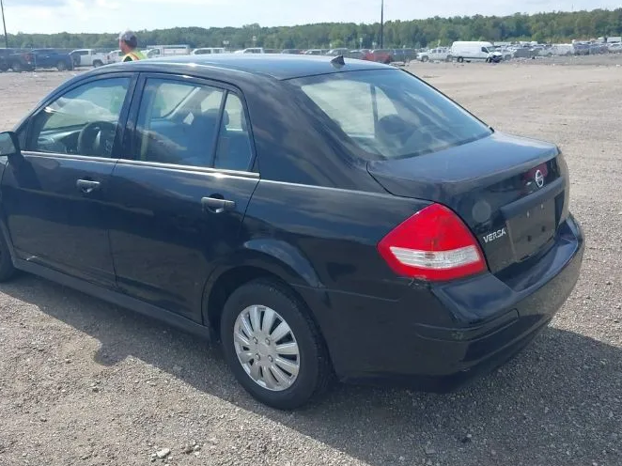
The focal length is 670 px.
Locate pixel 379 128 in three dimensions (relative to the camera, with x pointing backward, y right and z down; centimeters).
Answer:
(-364, 37, -57)

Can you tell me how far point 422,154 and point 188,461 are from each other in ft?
6.32

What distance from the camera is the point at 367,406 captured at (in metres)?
3.65

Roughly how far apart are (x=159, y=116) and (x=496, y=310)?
2.27m

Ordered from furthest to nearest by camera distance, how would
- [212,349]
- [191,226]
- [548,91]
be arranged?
[548,91], [212,349], [191,226]

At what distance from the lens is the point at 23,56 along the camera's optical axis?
51343 mm

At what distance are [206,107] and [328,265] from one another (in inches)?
50.5

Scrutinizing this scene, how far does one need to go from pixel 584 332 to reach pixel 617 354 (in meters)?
0.33

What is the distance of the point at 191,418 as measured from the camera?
354 centimetres

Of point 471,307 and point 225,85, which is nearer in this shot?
point 471,307

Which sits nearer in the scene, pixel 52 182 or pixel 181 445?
pixel 181 445

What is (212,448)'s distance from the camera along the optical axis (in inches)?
129

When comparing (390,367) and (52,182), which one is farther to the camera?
(52,182)

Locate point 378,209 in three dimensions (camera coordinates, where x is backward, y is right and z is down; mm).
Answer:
(-3041, 303, -104)

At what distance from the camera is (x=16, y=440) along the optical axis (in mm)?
3352

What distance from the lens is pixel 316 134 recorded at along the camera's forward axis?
3.35 meters

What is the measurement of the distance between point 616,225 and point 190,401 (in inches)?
194

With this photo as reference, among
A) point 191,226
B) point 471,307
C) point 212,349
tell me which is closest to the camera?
point 471,307

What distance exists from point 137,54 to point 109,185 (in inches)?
170

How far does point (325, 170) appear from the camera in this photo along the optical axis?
10.7ft

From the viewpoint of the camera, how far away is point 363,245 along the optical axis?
3046mm

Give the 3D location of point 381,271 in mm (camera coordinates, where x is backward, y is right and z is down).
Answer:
(-3016, 317, 170)

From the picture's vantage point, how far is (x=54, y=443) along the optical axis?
10.9 ft
